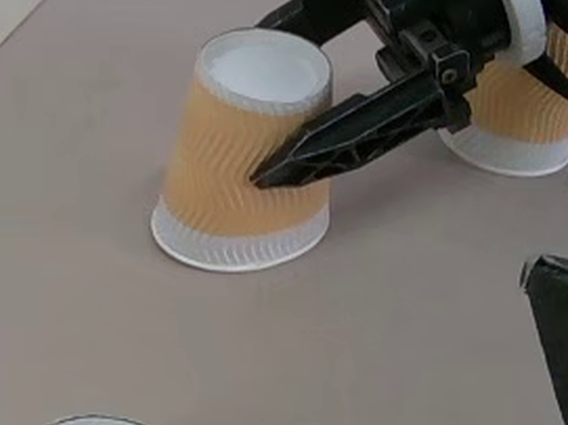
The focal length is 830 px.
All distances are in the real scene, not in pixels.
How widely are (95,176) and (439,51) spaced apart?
0.169m

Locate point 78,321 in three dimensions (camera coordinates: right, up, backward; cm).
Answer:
(-8.1, -4.3, -32.3)

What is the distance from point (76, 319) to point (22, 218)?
0.216ft

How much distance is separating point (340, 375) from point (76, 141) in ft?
0.599

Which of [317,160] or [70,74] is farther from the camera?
[70,74]

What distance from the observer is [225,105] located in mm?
308

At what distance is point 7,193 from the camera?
1.229 ft

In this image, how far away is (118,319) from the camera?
0.326m

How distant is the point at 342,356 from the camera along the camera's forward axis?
328mm

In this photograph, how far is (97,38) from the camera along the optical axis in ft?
1.595

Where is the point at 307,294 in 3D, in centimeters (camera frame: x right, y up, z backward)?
(0.9, -3.4, -35.0)

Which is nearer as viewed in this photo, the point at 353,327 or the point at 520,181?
the point at 353,327

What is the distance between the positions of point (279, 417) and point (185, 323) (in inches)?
2.17

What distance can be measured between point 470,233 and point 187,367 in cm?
15.2

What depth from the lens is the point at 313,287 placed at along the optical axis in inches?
13.92

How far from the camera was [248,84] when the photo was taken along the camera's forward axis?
311 millimetres

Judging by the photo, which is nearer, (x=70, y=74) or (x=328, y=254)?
(x=328, y=254)

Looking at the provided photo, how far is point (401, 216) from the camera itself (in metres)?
0.395

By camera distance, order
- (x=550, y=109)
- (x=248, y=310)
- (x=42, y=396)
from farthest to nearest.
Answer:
1. (x=550, y=109)
2. (x=248, y=310)
3. (x=42, y=396)

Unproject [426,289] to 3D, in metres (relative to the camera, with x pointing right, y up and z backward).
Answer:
(0.059, -0.033, -0.361)

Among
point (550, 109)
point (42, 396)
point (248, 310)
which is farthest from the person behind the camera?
point (550, 109)

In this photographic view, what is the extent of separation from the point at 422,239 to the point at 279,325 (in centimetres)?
8.7

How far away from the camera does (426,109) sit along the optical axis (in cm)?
32.0
